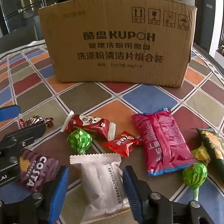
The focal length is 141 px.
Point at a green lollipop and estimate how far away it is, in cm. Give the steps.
Pixel: (80, 140)
Edges: (70, 134), (89, 147)
Size in pixels = sqrt((89 - 70)^2 + (147 - 134)^2) = 23 px
Physical size ≈ 2.4 cm
Depth = focal length * physical size / size in pixels = 141 * 2.4 / 23 = 14.7 cm
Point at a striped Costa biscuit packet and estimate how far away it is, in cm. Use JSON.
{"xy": [39, 170], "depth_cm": 14.0}
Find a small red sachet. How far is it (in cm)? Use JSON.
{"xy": [122, 144], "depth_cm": 13.5}
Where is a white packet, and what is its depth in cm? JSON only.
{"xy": [103, 186], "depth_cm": 10.3}
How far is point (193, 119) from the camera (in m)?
0.166
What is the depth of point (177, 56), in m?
0.162
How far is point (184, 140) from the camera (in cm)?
13.5
